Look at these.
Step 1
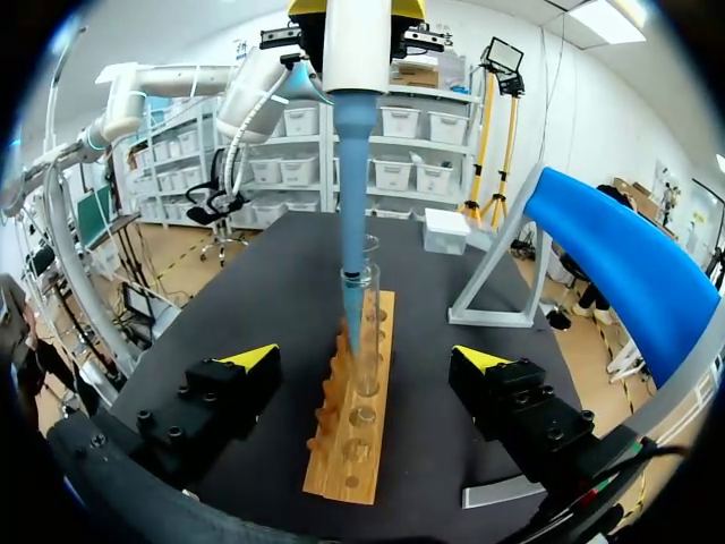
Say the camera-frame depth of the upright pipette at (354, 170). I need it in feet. 0.3 ft
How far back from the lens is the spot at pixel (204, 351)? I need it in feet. 0.9 ft
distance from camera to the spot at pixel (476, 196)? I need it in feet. 5.4 ft
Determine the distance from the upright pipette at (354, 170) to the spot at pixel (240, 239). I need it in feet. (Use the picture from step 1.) 7.4 ft
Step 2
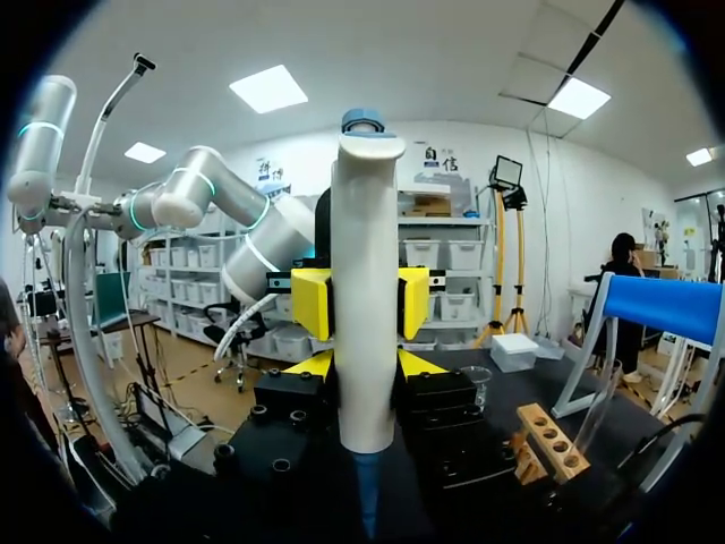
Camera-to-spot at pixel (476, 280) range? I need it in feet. 7.1 ft
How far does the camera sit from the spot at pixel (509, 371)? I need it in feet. 1.6 ft
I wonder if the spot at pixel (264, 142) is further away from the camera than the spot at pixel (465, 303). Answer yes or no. yes
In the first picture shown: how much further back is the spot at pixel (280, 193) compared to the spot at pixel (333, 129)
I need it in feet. 2.2 ft
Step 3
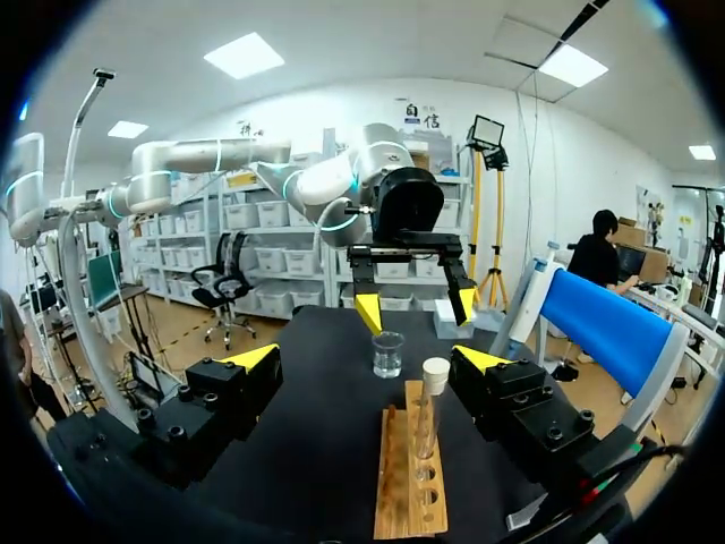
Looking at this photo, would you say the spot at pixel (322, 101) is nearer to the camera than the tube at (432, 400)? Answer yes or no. no
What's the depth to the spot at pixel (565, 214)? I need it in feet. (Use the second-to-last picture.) 6.7 ft
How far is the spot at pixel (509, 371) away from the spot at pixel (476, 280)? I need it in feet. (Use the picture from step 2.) 6.0 ft
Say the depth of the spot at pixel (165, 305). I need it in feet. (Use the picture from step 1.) 2.9 ft
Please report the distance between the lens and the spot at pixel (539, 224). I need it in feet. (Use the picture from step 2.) 6.9 ft
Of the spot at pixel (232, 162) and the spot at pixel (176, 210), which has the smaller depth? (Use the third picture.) the spot at pixel (232, 162)
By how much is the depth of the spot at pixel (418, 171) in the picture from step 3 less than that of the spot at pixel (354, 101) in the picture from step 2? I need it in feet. 5.9 ft
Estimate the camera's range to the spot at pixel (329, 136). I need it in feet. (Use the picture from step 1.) 5.4 ft
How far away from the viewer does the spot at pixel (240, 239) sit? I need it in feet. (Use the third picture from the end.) 6.5 ft
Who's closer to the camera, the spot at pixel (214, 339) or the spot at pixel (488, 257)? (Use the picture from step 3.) the spot at pixel (214, 339)
